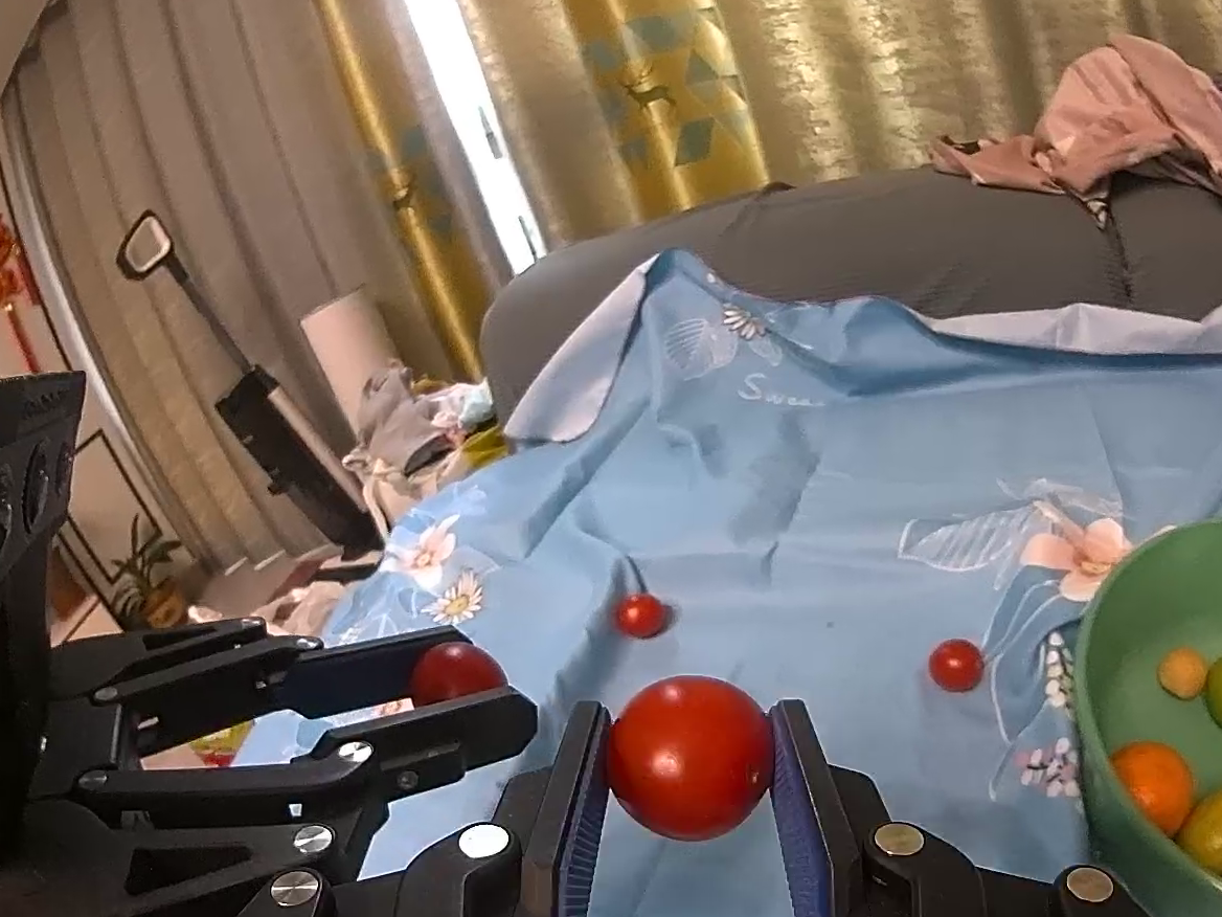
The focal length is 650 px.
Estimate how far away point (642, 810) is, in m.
0.104
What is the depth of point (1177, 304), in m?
0.454
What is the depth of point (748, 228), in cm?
62.9
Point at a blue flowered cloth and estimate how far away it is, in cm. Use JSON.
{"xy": [840, 489], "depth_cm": 47.2}
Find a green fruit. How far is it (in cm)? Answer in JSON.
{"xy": [1213, 820], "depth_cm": 17.1}
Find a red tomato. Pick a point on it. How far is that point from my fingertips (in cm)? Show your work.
Where the fingertips would meet: pixel (694, 731), depth ≈ 12.9 cm
Red tomato: pixel (689, 758), depth ≈ 10.2 cm
Forward = object depth - fingertip depth = 10.2 - 12.9 = -2.7 cm
Right of the fingertips ≈ -0.1 cm
Down from the fingertips ≈ -0.3 cm
Straight-line distance = √(forward² + right² + down²) = √((-2.7)² + (-0.1)² + (-0.3)²) = 2.7 cm
